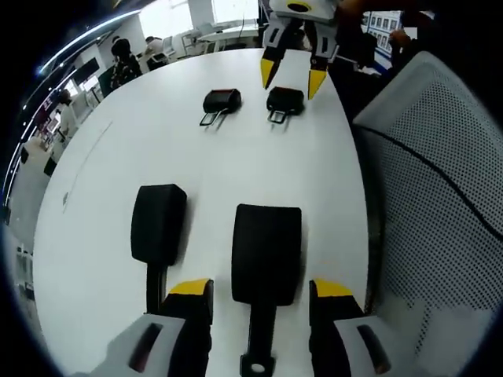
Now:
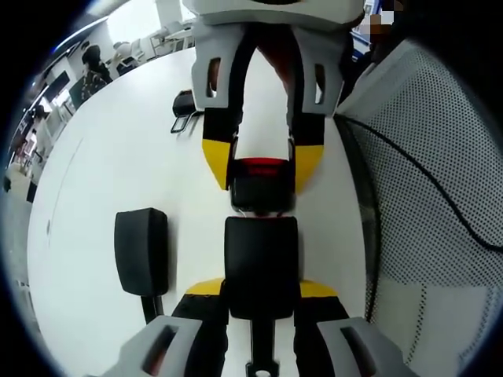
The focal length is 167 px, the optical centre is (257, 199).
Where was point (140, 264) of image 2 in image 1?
[154, 232]
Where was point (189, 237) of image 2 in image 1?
[204, 216]
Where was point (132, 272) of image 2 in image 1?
[144, 239]
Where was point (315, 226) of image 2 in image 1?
[322, 220]
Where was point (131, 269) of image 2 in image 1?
[144, 237]
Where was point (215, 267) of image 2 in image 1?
[224, 246]
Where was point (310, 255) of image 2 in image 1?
[315, 246]
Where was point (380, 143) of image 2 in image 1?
[391, 151]
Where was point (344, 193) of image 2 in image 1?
[353, 194]
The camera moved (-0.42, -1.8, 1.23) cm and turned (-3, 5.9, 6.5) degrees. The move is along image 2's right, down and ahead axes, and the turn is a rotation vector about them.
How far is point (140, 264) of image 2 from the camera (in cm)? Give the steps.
In image 1: (154, 232)
Lens distortion: too large to triangulate
Depth: about 9.9 cm
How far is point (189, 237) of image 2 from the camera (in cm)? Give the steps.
In image 1: (204, 216)
Lens distortion: too large to triangulate
Depth: about 13.3 cm
